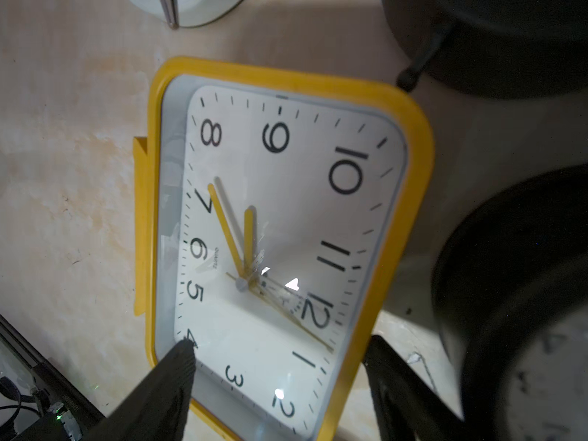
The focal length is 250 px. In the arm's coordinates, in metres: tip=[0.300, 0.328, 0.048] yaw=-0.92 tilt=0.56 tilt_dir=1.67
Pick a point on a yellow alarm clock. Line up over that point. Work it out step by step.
Yellow alarm clock: at (280, 213)
Going straight down, the gripper lands at: (288, 343)
Offset right in the picture ≈ -0.005 m
Offset up in the picture ≈ 0.050 m
Picture right, in the arm's axes = (cos(yaw), sin(yaw)) = (cos(-0.92), sin(-0.92)) = (0.606, -0.796)
Picture up, in the arm's axes = (-sin(yaw), cos(yaw)) = (0.796, 0.606)
Move = offset right × picture right + offset up × picture up = -0.005 × (0.606, -0.796) + 0.050 × (0.796, 0.606) = (0.037, 0.034) m
Target = tip + move = (0.300, 0.328) + (0.037, 0.034) = (0.337, 0.362) m
Distance to move = √(0.037² + 0.034²) = 0.050 m
Already lined up (within 0.02 m)? 0.050 ≥ 0.02, so no
